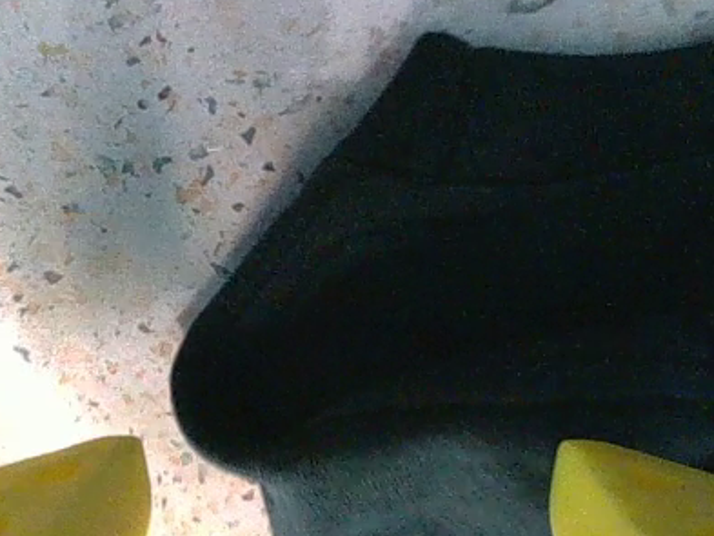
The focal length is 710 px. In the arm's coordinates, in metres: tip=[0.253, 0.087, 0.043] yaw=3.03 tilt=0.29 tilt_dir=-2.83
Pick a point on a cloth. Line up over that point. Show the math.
Cloth: pixel (653, 251)
Going straight down, the gripper lands at: (312, 380)
Gap right in the image ≈ 0.057 m
Gap up in the image ≈ 0.018 m
Image right, in the arm's axes = (cos(yaw), sin(yaw)) = (cos(3.03), sin(3.03)) = (-0.994, 0.111)
Image up, in the arm's axes = (-sin(yaw), cos(yaw)) = (-0.111, -0.994)
Move = gap right · image right + gap up · image up = 0.057 · (-0.994, 0.111) + 0.018 · (-0.111, -0.994) = (-0.059, -0.012) m
Goal = tip + move = (0.253, 0.087) + (-0.059, -0.012) = (0.194, 0.075) m
Length of the move = √((-0.059)² + (-0.012)²) = 0.060 m
Lined up already (within 0.02 m)? 0.060 ≥ 0.02, so no
